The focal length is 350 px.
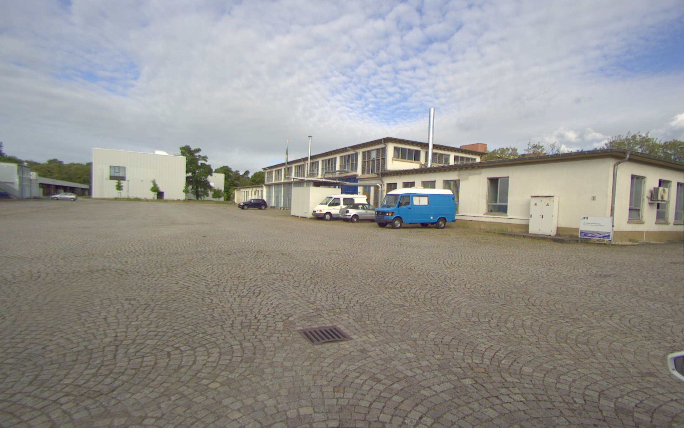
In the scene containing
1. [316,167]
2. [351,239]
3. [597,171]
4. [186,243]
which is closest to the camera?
[186,243]

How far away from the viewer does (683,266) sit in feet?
31.6

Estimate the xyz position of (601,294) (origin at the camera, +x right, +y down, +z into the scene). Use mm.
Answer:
(4700, 1363, 6406)

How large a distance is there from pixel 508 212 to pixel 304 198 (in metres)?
16.5

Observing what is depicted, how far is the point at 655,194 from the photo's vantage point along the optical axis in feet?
59.8

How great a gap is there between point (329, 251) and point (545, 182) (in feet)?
48.7

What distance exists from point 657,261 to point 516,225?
34.2ft

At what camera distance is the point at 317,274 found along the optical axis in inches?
289

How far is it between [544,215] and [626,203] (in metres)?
3.99

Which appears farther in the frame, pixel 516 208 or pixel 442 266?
pixel 516 208

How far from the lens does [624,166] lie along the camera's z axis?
17.5 meters

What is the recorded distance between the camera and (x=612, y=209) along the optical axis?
56.4 ft

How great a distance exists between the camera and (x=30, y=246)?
8.45m

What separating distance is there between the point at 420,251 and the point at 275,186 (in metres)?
53.3

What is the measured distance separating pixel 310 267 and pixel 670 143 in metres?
69.4

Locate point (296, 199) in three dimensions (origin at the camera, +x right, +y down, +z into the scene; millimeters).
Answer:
(-4518, -1516, 32641)

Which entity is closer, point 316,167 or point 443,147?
point 443,147

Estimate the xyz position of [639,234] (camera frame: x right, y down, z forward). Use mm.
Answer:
(15749, 903, 18721)

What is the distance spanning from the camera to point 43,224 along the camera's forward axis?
44.0 feet

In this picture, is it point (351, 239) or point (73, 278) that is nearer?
point (73, 278)

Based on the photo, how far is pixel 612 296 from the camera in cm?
619

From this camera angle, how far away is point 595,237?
670 inches

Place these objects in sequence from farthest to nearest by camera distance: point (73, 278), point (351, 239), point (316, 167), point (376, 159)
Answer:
point (316, 167) → point (376, 159) → point (351, 239) → point (73, 278)
